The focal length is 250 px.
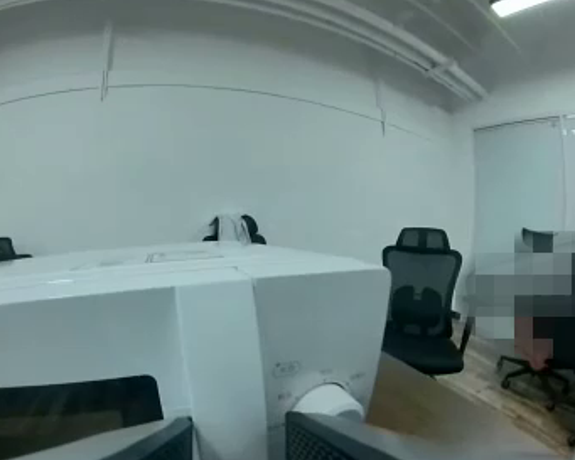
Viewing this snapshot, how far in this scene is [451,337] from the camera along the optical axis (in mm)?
1463

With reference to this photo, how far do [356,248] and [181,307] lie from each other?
245.7 centimetres

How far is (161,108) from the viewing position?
168.3 cm

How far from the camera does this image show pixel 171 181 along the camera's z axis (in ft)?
5.591

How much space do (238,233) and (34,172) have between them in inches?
60.11

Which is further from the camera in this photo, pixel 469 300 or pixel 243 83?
pixel 469 300

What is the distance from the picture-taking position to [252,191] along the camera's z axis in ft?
6.475

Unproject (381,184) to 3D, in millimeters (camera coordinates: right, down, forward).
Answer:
(925, -462, 2582)

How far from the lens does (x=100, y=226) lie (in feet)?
4.824

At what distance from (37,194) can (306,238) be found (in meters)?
2.067

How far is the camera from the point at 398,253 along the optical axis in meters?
1.765

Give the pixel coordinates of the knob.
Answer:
(326, 401)

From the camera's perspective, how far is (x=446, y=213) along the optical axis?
3099 millimetres

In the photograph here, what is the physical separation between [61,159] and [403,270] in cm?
245.2

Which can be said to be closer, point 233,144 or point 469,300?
point 233,144

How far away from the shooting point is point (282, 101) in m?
2.119

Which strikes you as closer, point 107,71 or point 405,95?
point 107,71

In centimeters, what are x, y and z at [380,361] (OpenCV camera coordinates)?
(21.4, 27.4, 50.6)
